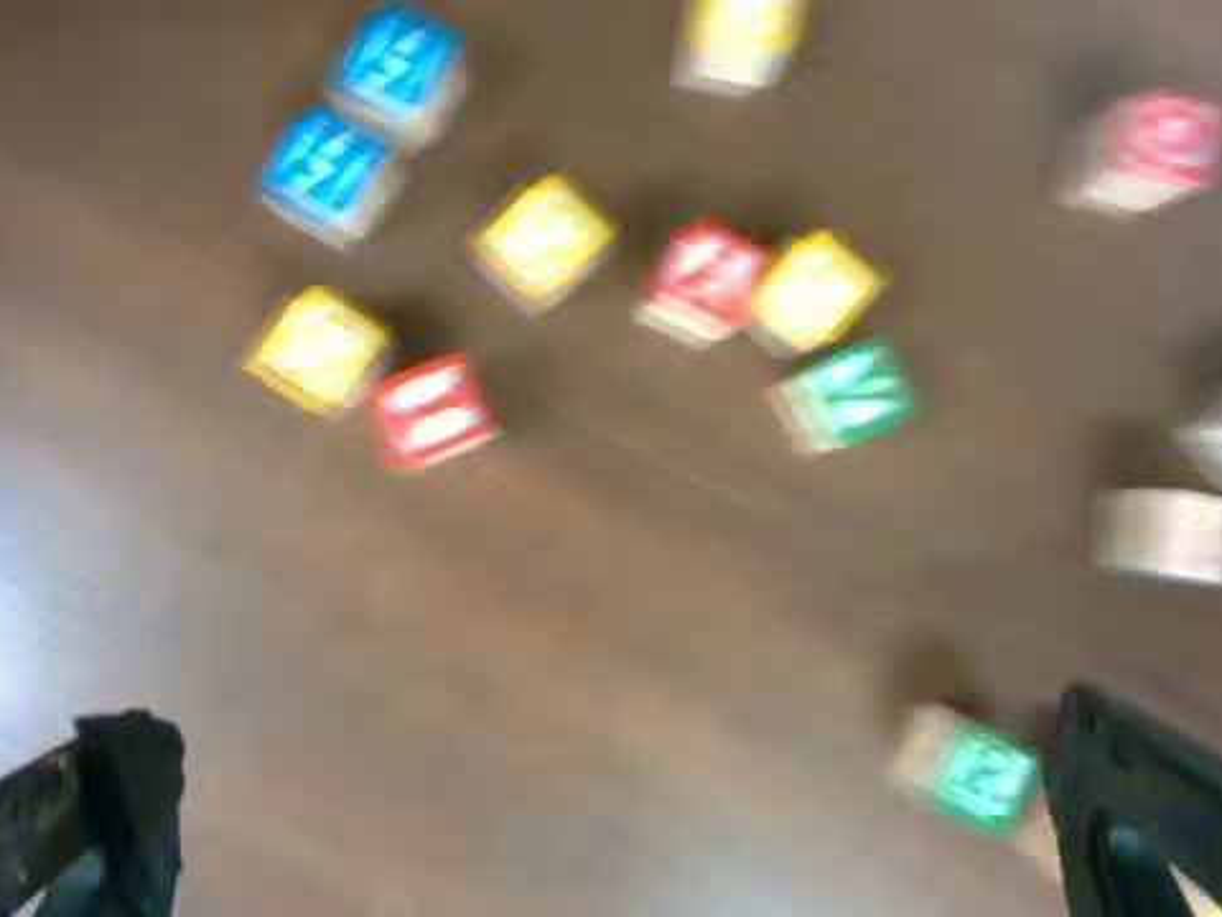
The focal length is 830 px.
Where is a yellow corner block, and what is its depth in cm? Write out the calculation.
Pixel: (319, 345)
Edge pixels: (274, 321), (365, 382)
Apparent size = √((365 - 274)² + (382 - 321)²) = 110 px
Real size ≈ 3.8 cm
Depth = focal length × real size / apparent size = 830 × 3.8 / 110 = 28.7 cm
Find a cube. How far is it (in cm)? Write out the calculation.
Pixel: (431, 416)
Edge pixels: (410, 370), (447, 459)
Apparent size = √((447 - 410)² + (459 - 370)²) = 96 px
Real size ≈ 3.3 cm
Depth = focal length × real size / apparent size = 830 × 3.3 / 96 = 28.5 cm
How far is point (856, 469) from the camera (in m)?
0.320
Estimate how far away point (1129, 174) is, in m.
0.301
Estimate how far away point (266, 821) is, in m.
0.303
